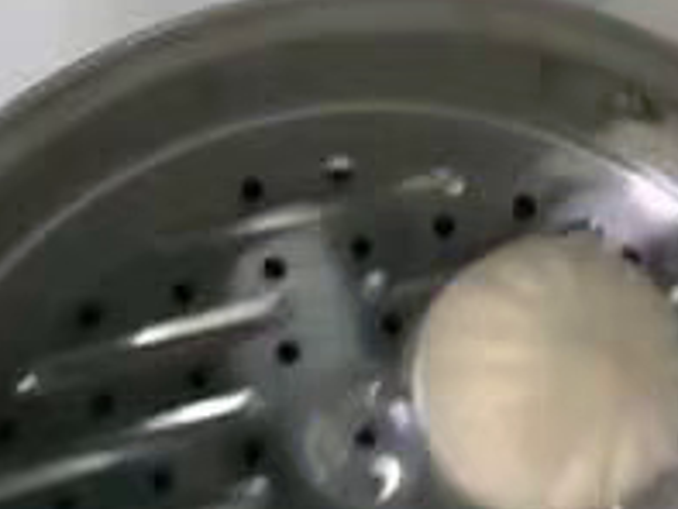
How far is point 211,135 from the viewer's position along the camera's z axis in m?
0.320

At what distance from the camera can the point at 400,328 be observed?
0.317 metres

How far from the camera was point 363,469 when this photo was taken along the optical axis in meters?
0.309

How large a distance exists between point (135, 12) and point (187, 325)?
205 millimetres

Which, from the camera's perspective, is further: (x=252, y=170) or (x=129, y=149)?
(x=252, y=170)

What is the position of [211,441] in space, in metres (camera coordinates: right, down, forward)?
(-0.033, 0.050, 0.308)

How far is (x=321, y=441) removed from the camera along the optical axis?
0.310 meters

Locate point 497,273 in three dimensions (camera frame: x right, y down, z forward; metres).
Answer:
(0.041, 0.005, 0.292)

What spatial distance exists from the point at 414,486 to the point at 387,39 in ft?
0.394

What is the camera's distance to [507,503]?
289 millimetres

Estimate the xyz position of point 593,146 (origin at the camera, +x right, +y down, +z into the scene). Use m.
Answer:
(0.074, -0.031, 0.325)

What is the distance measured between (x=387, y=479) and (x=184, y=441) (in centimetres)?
5.5

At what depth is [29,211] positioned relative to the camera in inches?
11.49

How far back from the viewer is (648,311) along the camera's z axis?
0.285 meters

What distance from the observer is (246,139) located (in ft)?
1.058

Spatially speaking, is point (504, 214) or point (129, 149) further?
point (504, 214)

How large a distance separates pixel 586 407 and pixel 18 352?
146mm

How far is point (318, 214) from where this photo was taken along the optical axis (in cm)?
32.2

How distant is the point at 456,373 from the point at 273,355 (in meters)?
0.054

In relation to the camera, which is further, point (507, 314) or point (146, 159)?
point (146, 159)

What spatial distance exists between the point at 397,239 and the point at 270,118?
4.7 centimetres
